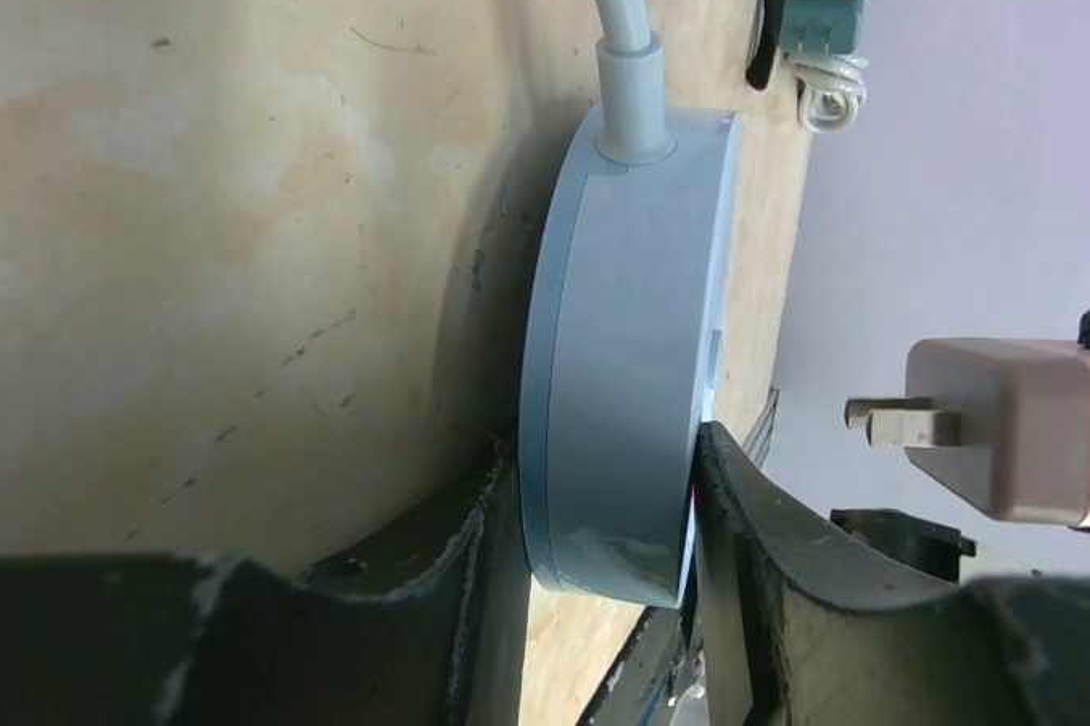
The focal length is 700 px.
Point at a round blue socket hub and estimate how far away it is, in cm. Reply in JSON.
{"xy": [631, 276], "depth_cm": 11.0}
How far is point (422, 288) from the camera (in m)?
0.110
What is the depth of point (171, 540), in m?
0.075
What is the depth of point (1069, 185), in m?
0.656
